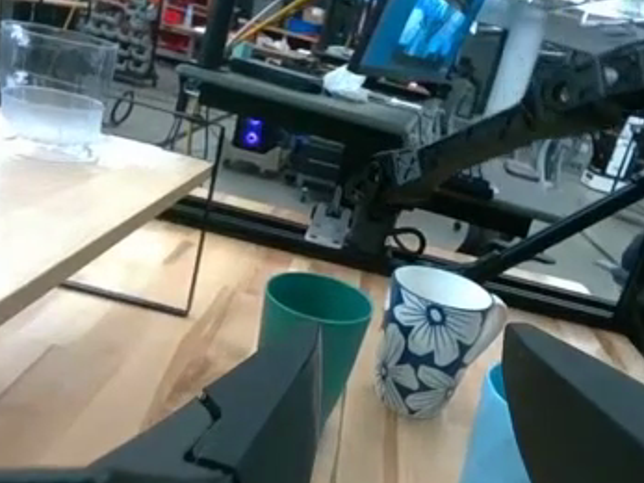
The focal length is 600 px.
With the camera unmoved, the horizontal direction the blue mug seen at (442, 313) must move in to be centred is left.
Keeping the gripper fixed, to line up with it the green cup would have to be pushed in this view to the right.
